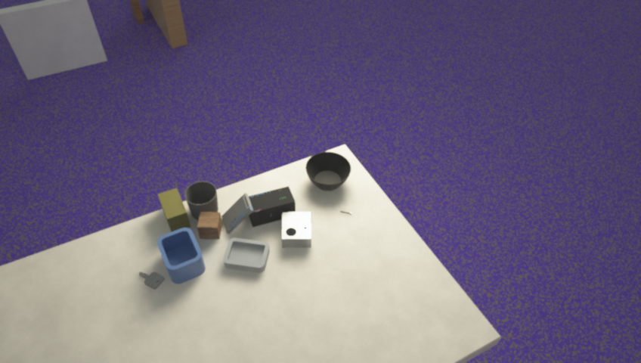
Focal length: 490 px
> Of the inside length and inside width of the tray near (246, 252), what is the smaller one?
~4.2 centimetres.
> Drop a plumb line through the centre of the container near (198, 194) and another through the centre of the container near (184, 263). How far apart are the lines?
~12.4 centimetres.
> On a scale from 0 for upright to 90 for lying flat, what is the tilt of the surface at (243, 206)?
~46 deg.
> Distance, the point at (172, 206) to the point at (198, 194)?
~6.7 centimetres.
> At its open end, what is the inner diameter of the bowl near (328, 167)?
~9.1 centimetres.
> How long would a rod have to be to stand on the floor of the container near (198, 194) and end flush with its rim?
~4.9 centimetres.
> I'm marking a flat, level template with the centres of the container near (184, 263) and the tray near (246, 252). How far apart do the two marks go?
~11.4 centimetres.
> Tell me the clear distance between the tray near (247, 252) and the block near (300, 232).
~2.4 centimetres.
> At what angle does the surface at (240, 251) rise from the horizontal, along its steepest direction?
~0 deg.
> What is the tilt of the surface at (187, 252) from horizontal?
~0 deg.
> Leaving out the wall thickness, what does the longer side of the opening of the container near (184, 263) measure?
~6.5 centimetres.
